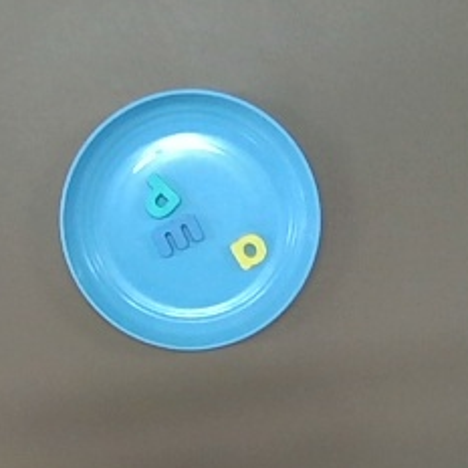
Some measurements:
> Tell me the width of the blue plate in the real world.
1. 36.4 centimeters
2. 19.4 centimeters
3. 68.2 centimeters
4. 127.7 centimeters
2
